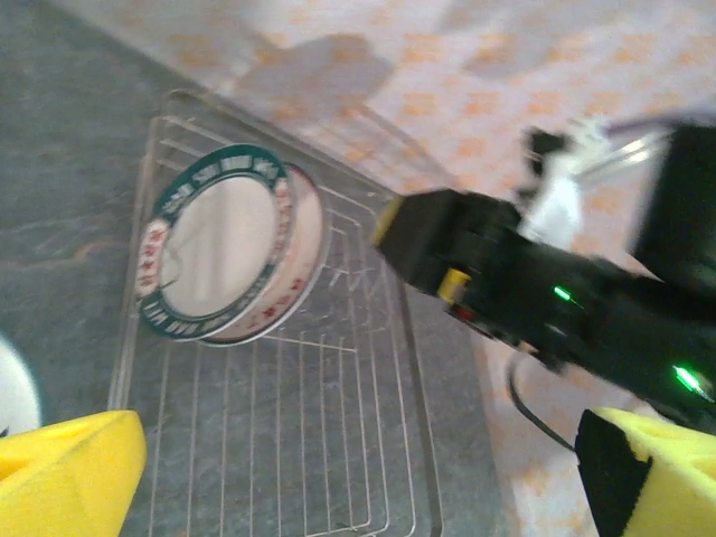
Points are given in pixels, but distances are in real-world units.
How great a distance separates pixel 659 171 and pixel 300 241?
24.4cm

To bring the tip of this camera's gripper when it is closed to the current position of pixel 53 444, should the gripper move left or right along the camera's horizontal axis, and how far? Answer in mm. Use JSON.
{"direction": "left", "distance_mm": 53}

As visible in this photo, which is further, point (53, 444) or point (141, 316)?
point (141, 316)

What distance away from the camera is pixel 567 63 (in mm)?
587

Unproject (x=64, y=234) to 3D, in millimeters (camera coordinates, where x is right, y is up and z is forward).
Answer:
(-255, 31, 386)

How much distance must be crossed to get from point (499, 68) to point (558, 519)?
0.691m

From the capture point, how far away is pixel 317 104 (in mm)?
620

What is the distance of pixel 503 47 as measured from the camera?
56.0 centimetres

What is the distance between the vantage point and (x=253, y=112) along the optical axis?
620mm

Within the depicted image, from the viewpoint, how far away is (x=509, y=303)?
0.751 feet

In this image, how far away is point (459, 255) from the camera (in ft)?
0.762

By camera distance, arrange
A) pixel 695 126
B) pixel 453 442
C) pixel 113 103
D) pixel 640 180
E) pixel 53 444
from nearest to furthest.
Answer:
pixel 53 444
pixel 695 126
pixel 113 103
pixel 453 442
pixel 640 180

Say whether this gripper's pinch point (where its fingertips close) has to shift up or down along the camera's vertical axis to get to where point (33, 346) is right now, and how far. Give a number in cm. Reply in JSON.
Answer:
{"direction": "down", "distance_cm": 2.5}

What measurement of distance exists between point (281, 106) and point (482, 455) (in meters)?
0.625

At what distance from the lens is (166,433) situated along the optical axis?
386 mm

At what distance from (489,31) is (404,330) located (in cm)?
42.2

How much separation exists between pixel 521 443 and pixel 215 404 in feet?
1.891

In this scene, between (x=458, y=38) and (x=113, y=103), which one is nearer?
(x=113, y=103)

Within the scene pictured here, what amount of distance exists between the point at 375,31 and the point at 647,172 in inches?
20.57

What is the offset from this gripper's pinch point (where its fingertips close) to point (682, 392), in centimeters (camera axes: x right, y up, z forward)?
(13.1, -1.4, 8.1)

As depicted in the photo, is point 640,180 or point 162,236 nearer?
point 162,236

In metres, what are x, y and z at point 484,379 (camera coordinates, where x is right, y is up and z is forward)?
(0.243, -0.203, 0.807)

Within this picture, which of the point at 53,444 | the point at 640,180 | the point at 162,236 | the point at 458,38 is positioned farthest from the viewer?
the point at 640,180

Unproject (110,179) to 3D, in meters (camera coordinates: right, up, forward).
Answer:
(-0.241, 0.090, 0.435)

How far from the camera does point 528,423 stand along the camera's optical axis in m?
0.768

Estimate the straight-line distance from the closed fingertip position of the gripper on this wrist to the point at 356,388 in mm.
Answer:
488

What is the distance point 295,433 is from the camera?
48.0cm
